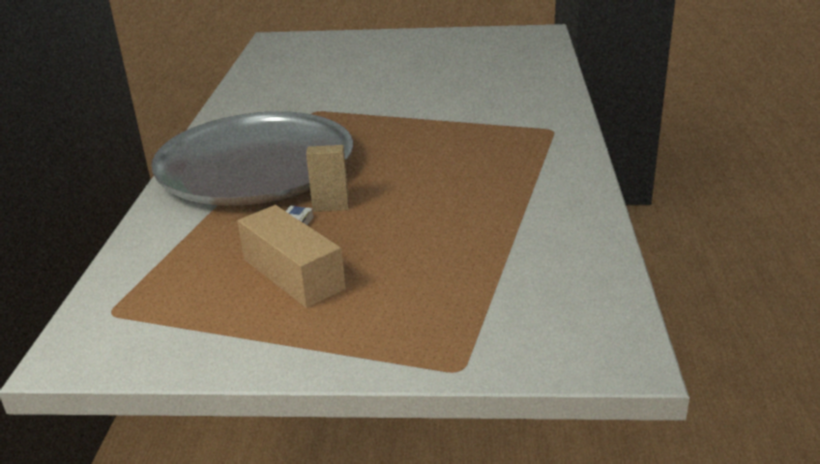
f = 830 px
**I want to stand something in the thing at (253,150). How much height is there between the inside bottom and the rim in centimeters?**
2.6

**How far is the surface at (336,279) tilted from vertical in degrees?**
0

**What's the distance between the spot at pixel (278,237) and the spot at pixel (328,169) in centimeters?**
15.1

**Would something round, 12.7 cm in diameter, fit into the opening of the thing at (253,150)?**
Yes.

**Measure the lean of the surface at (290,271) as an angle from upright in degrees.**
0

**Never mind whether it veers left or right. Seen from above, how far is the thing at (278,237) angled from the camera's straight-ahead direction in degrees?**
38

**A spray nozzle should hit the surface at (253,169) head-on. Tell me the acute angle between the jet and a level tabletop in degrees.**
90

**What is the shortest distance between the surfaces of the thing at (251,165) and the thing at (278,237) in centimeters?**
7.4

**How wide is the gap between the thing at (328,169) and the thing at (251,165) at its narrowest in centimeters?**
0.5

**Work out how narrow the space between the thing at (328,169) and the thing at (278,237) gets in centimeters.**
7.8

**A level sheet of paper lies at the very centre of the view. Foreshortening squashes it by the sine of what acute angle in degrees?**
31

